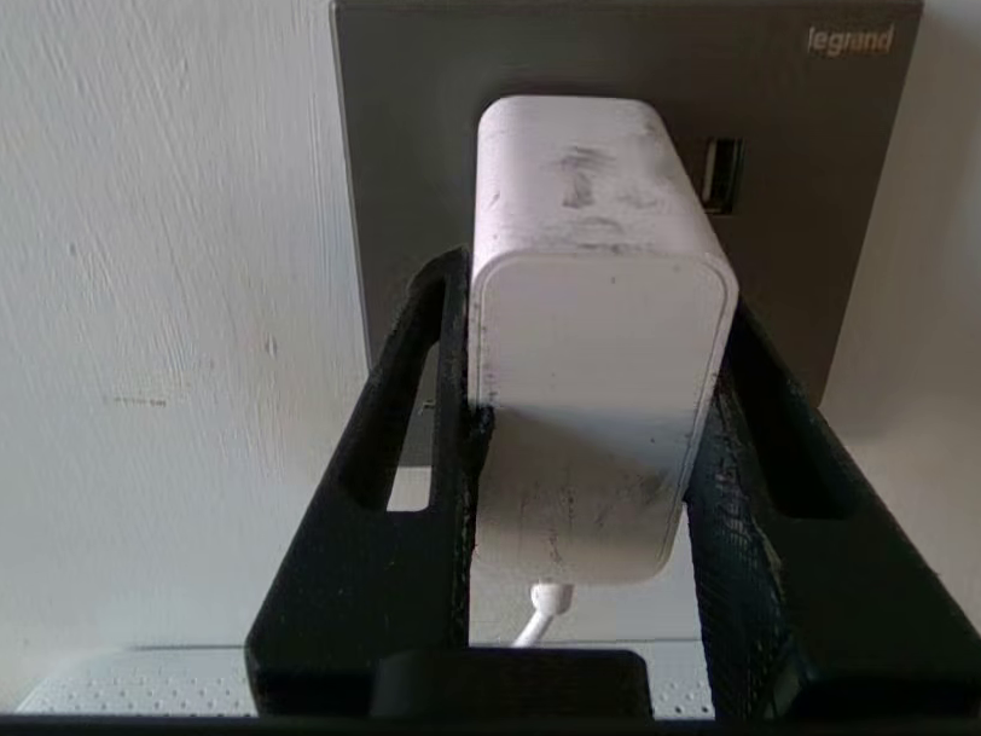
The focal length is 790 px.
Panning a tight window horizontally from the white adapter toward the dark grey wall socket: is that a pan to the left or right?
right
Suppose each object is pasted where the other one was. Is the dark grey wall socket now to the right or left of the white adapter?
left
